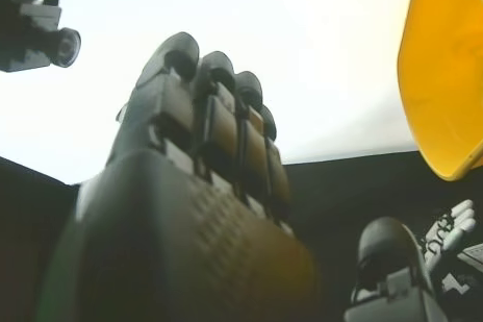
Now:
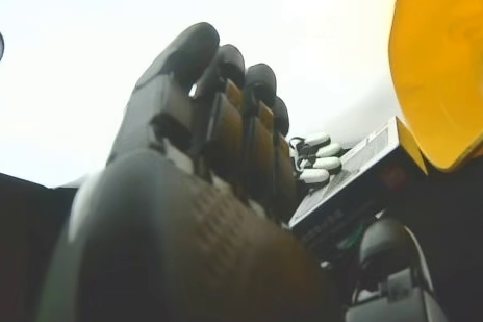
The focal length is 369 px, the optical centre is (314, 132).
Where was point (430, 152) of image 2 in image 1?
[434, 162]
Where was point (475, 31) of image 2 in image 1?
[479, 50]
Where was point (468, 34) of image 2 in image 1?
[473, 52]
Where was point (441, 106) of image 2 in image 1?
[446, 119]
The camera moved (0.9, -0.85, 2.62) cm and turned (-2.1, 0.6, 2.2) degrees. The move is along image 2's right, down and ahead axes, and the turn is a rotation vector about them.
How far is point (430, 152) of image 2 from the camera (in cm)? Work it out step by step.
Match in image 1: (434, 162)
Lens distortion: small
Corrected for the turn = (434, 162) rotated by (2.1, -0.6, -2.2) degrees = (430, 144)
Shift in y = 144 - 152 = -8 px, too small to triangulate
Estimated depth ~ 43.2 cm
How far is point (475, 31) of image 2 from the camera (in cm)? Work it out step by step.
Match in image 1: (479, 50)
Lens distortion: too large to triangulate
Estimated depth ~ 40.0 cm
